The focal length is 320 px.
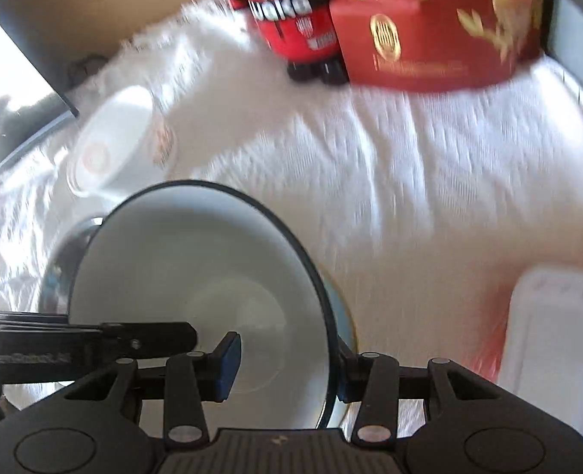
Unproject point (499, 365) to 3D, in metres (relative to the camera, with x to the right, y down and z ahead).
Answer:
(0.148, 0.087, 0.176)

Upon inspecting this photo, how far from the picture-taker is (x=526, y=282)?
0.586ft

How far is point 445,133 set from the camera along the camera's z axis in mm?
268

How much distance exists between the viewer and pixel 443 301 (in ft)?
0.69

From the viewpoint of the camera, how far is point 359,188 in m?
0.27

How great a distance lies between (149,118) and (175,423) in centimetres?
31.8

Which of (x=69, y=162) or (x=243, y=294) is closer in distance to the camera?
(x=243, y=294)

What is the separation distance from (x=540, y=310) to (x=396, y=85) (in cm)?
25.5

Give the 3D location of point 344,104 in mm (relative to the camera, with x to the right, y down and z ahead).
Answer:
(58, -144, 321)

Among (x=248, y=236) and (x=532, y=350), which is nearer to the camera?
(x=248, y=236)

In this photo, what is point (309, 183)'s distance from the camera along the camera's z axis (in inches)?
11.48

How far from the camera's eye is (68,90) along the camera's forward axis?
440 millimetres

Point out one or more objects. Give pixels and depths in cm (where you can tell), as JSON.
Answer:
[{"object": "blue bowl", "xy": [207, 313], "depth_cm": 16.2}, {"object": "white tray", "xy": [564, 361]}]

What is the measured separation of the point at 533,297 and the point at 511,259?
1.38 inches

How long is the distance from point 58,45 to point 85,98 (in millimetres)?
156

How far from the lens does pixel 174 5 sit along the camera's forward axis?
1.144ft

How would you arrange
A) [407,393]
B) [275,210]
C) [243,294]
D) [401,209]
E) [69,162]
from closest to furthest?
[407,393], [243,294], [401,209], [275,210], [69,162]

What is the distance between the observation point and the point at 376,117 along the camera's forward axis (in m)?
0.30
